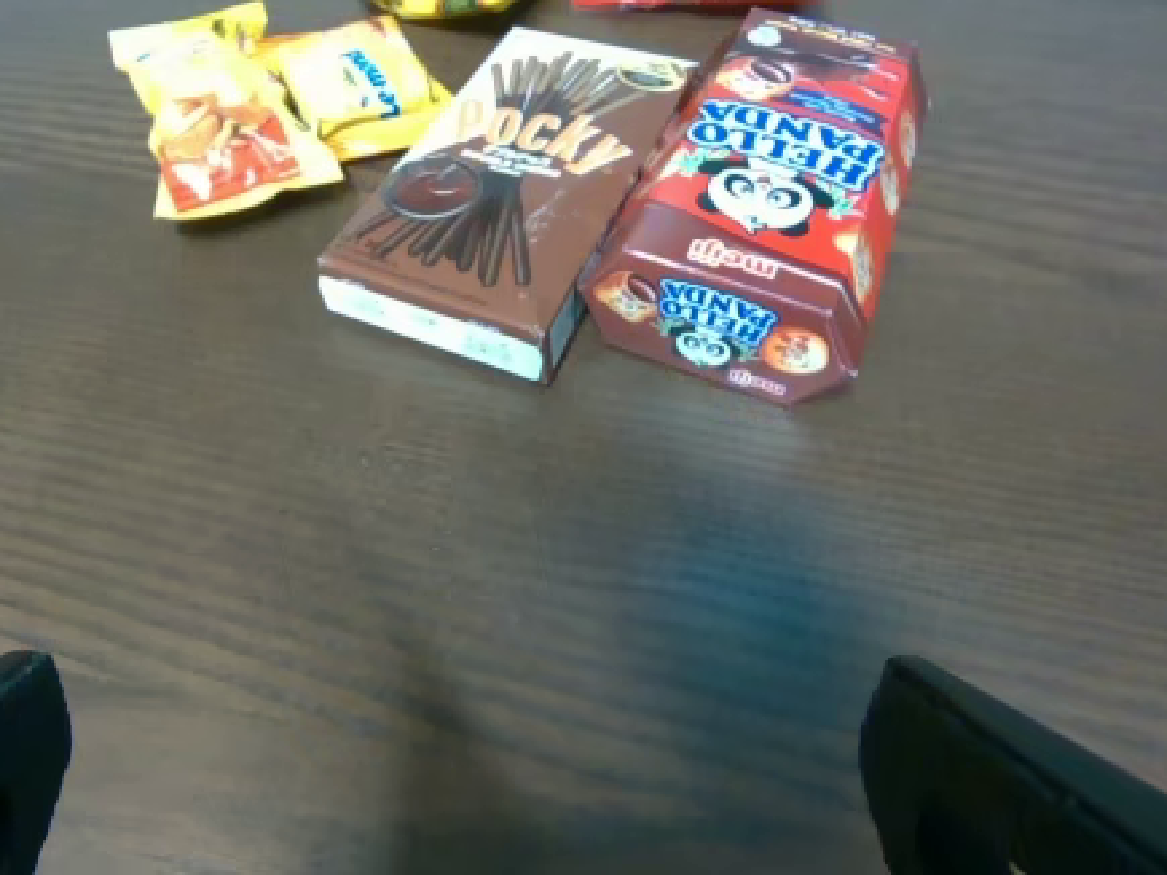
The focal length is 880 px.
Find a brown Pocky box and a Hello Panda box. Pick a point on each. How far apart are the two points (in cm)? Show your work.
Brown Pocky box: pixel (460, 253), depth ≈ 26.5 cm
Hello Panda box: pixel (733, 275), depth ≈ 23.5 cm
Difference in the image plane ≈ 7.4 cm
Depth difference = 26.5 - 23.5 = 3.0 cm
Total distance = √(difference in the image plane² + depth difference²) = √(7.4² + 3.0²) = 8.0 cm
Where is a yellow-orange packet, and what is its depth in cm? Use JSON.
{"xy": [371, 97], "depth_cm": 32.1}
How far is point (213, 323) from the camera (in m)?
0.288
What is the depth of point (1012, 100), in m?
0.344
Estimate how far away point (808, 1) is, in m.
0.396
